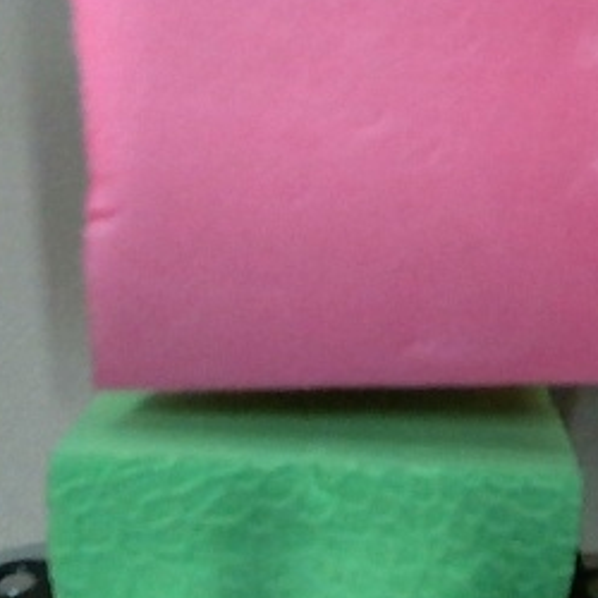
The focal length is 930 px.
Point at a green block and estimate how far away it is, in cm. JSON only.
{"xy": [307, 565], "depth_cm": 9.8}
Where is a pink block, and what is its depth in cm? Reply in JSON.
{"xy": [355, 20], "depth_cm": 9.4}
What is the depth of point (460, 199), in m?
0.096
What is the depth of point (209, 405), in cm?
10.8
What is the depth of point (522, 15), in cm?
9.3
